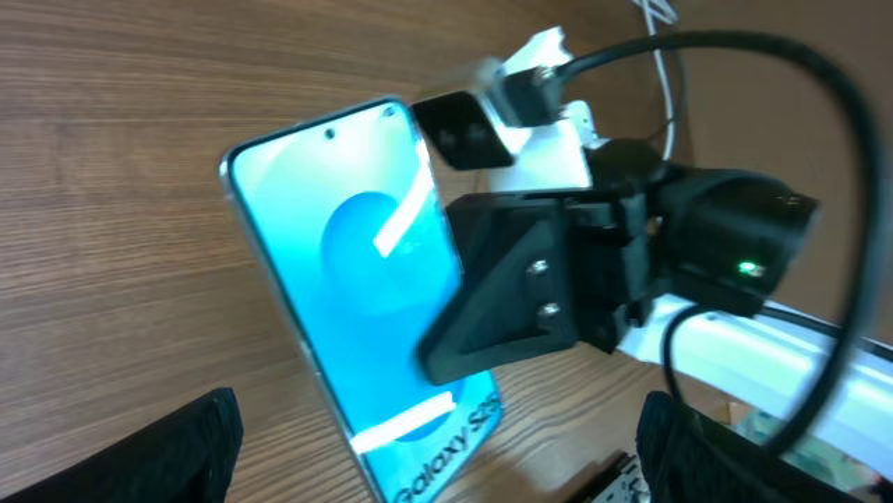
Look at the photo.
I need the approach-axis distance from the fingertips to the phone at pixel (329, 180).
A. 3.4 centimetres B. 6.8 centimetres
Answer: B
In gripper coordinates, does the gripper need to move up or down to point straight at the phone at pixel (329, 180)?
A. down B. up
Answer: B
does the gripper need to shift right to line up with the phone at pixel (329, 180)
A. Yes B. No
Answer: B
